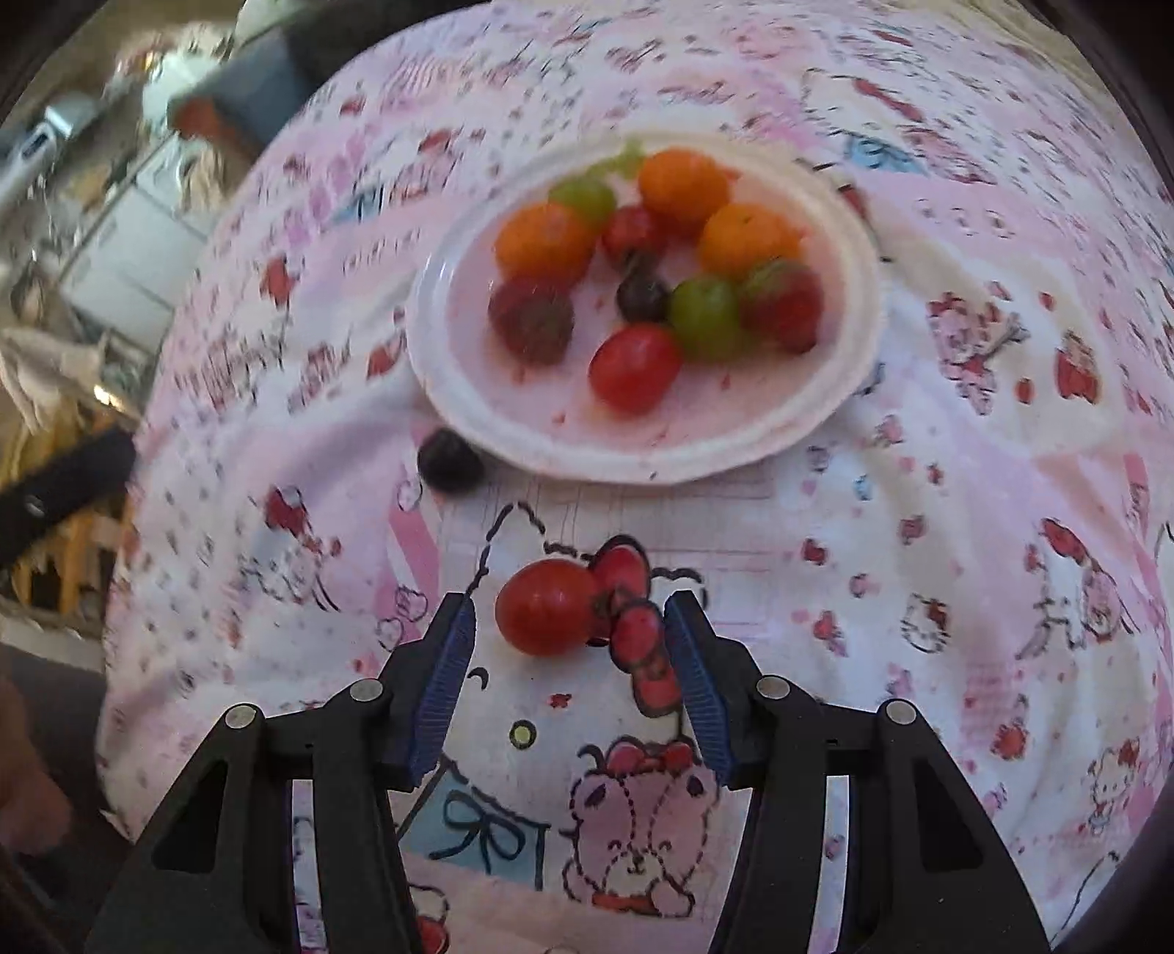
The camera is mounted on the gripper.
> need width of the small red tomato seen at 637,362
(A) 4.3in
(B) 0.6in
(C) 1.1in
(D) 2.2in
C
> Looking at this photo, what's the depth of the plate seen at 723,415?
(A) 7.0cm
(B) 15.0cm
B
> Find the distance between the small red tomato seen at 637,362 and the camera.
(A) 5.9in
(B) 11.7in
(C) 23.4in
A
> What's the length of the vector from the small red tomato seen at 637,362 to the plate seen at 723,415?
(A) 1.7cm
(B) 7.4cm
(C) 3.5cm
C
